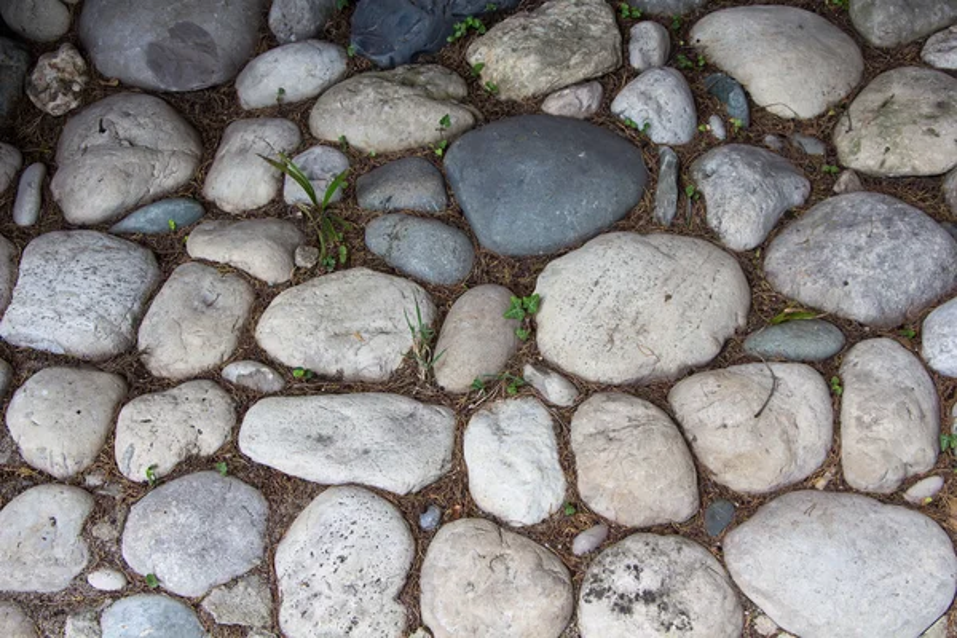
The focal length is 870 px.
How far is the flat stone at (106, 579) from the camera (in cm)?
274.6
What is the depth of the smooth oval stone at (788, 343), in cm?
296.3
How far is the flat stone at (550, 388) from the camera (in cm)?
292.0
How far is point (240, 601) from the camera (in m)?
2.69
